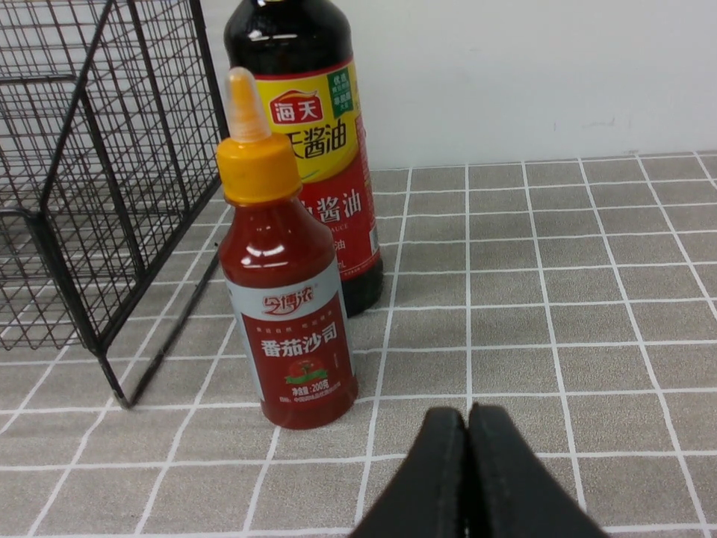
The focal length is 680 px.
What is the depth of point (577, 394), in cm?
35.4
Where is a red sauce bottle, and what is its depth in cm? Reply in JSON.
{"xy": [278, 252], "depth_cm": 28.9}
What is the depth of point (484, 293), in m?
0.438
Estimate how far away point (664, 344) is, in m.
0.385
